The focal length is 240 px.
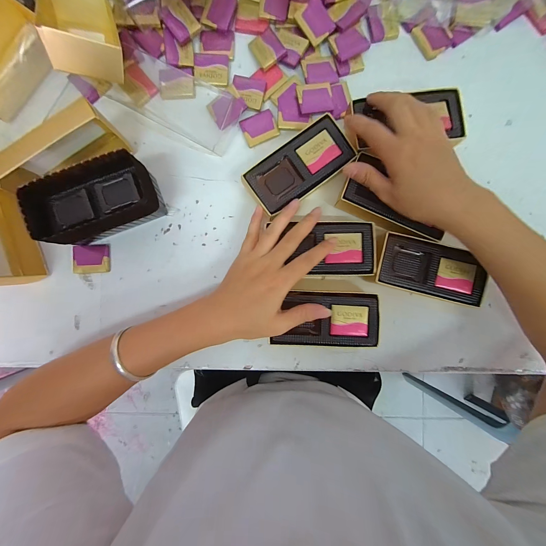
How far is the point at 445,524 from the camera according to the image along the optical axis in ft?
0.57

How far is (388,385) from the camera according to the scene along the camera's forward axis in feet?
3.56

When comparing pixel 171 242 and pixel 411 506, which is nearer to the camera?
pixel 411 506

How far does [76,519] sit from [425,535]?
0.25m

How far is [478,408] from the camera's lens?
0.95 meters

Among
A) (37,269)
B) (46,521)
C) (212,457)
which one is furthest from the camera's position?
(37,269)

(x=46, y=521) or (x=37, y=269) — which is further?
(x=37, y=269)

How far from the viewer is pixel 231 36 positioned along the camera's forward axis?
0.28 m

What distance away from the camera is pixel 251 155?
0.29 m

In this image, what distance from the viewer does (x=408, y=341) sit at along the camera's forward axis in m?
0.29

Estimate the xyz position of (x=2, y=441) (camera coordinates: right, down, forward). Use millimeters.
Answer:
(-213, 133, 192)

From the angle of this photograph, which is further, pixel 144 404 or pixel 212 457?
pixel 144 404

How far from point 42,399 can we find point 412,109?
16.66 inches

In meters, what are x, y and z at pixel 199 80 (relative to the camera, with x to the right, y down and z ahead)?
(-0.086, -0.224, 0.283)

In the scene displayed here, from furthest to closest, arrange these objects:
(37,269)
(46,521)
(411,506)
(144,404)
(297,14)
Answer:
(144,404) → (37,269) → (297,14) → (411,506) → (46,521)

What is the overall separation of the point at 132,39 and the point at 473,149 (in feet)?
1.38

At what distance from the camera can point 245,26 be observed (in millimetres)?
283

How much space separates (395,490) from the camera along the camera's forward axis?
0.654ft

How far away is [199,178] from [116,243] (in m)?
0.12

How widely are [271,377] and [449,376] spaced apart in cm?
101.5

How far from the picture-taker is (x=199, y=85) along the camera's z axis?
28.5 cm

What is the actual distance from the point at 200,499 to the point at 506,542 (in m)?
0.21

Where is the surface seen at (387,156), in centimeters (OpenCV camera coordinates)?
(10.5, -10.7, 22.4)
